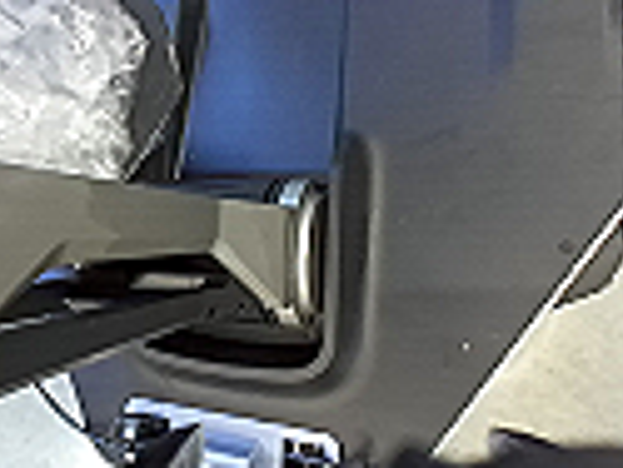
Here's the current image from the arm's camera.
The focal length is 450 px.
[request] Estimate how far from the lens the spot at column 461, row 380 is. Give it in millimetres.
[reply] 358
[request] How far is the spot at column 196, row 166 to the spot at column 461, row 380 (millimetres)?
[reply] 306
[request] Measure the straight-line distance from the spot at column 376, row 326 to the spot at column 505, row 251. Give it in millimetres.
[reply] 117
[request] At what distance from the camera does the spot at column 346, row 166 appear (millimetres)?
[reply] 381
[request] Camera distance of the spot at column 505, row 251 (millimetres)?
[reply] 362
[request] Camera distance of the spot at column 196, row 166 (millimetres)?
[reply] 443
